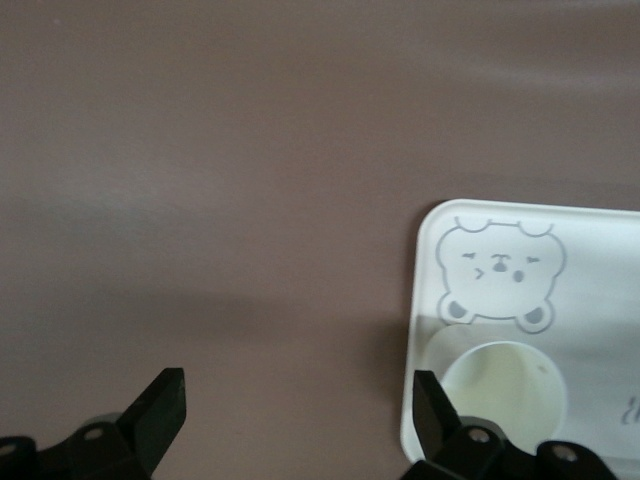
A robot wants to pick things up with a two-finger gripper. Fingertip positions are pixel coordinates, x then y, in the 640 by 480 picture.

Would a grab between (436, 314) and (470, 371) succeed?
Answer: Yes

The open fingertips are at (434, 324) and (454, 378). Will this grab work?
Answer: Yes

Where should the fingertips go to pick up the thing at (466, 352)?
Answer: [[441, 324], [460, 368]]

